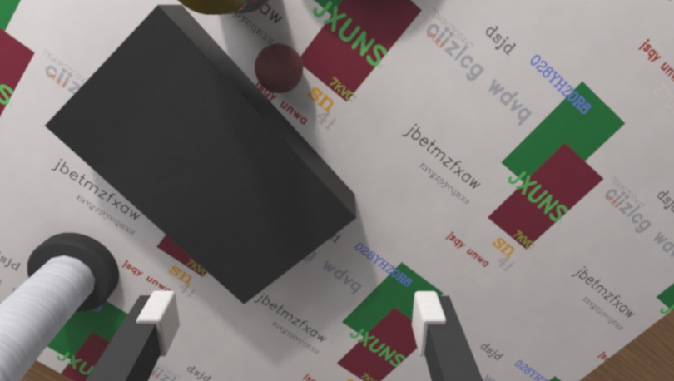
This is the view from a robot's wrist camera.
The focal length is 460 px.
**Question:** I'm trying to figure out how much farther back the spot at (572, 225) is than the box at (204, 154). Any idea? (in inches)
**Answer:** 3.5

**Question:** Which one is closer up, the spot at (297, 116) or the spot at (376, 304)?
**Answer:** spot at (297, 116)

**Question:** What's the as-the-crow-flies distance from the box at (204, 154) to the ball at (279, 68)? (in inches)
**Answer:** 3.8

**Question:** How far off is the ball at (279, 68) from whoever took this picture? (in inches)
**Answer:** 15.4

